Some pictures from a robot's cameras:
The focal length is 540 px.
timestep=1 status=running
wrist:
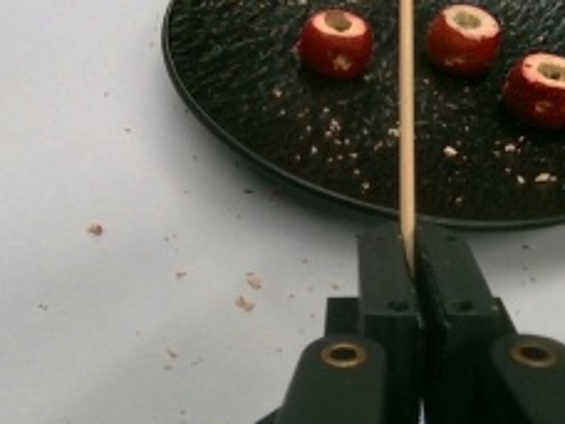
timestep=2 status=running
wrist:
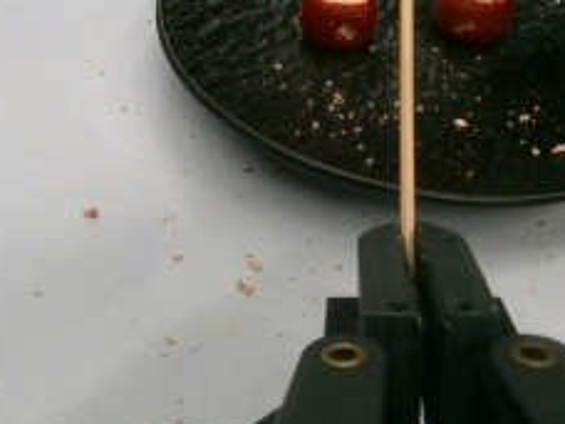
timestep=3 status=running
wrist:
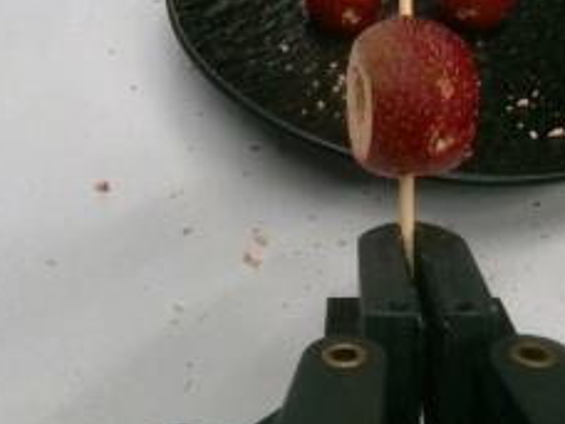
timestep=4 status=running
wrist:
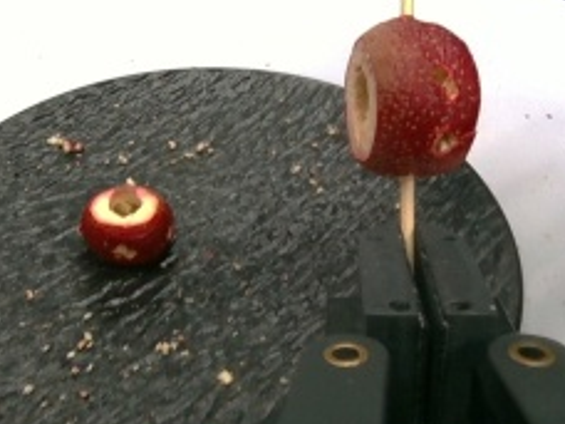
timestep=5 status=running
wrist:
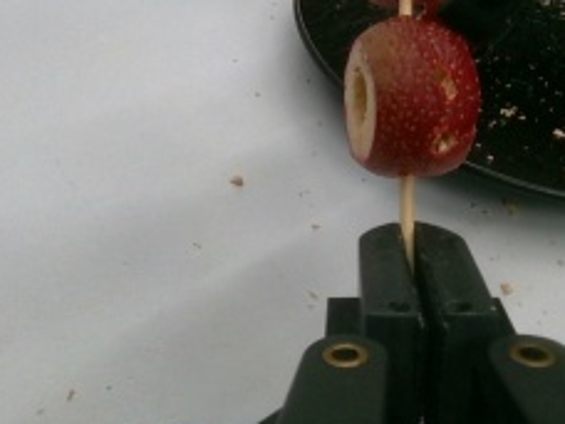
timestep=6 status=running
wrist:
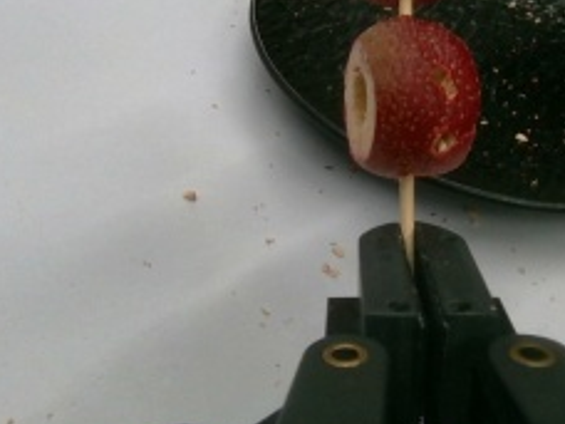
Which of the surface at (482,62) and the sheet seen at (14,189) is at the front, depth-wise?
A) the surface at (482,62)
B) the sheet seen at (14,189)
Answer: B)
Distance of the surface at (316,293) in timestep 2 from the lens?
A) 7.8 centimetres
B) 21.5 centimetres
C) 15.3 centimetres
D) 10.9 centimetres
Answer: C)
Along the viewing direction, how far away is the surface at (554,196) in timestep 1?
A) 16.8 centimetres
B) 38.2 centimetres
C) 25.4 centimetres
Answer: A)
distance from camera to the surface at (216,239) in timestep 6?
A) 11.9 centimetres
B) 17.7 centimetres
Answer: B)
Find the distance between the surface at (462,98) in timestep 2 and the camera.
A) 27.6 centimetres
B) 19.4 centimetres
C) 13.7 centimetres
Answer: B)
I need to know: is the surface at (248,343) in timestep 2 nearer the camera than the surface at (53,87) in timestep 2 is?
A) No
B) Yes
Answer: B)
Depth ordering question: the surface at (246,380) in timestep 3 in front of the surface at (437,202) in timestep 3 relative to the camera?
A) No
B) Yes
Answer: B)
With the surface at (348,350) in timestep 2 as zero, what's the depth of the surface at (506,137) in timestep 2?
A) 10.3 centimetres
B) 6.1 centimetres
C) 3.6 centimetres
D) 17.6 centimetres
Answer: A)
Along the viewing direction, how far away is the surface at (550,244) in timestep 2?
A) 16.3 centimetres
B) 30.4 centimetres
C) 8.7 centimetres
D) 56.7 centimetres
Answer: A)
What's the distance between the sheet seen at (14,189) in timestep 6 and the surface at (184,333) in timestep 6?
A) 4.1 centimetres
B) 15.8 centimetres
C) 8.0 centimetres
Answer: C)
